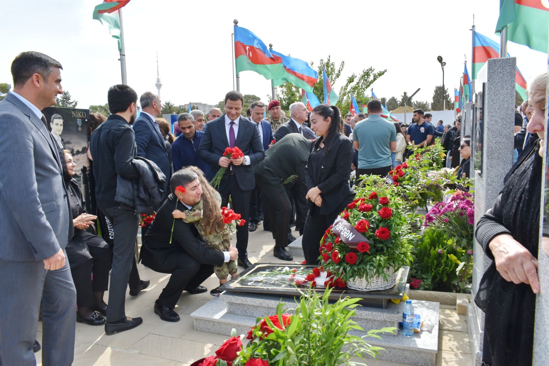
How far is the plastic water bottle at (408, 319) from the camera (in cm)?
308.2
